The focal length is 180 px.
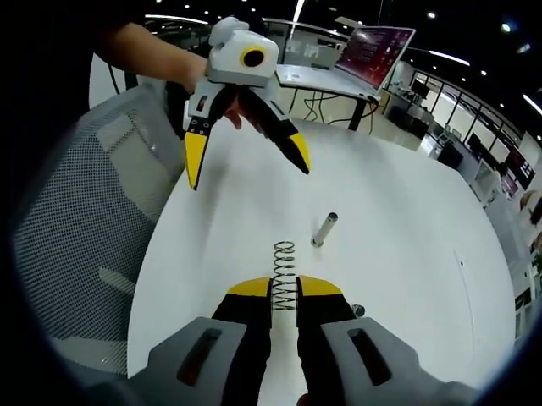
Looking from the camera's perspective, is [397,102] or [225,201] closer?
[225,201]

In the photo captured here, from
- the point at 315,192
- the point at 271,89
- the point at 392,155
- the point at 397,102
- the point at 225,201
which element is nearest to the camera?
the point at 271,89

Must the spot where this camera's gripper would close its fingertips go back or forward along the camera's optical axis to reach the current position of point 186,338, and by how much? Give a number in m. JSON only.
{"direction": "back", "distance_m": 0.082}

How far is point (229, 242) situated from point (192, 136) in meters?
0.13

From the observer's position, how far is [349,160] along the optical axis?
0.39 meters

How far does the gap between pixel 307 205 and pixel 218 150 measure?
207 millimetres

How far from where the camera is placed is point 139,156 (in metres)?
0.20

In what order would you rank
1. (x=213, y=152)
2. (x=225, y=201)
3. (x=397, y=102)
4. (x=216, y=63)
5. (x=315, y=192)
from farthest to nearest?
(x=397, y=102) → (x=213, y=152) → (x=315, y=192) → (x=225, y=201) → (x=216, y=63)

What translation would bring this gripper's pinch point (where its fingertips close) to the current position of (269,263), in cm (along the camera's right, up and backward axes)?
(-1.4, -1.3, -7.4)

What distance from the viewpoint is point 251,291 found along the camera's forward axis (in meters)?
0.09

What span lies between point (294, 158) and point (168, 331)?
24.0cm

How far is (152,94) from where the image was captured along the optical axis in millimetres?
205

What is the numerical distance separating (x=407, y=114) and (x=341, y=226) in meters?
5.22

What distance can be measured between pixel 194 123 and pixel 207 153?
19.5cm

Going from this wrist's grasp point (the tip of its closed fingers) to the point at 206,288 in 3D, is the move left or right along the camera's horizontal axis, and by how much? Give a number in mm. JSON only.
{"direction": "left", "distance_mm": 82}

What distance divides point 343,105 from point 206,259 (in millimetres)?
4226

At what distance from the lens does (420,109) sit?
3.30 meters

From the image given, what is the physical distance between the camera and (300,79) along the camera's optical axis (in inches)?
13.97

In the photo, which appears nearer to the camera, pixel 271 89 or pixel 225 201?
pixel 271 89

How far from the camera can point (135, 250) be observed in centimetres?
18.3

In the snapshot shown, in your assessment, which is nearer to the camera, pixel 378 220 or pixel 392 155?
pixel 378 220

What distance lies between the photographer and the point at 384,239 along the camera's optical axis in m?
0.25

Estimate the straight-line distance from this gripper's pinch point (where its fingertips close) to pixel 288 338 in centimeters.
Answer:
8.1

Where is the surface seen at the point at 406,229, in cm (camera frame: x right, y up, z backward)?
(23.5, -5.6, -26.8)

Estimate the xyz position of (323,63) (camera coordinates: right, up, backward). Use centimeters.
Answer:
(132.3, 408.1, -411.0)

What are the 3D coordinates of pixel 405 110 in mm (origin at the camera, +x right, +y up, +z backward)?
(3393, 2397, -3496)

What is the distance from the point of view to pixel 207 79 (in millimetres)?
159
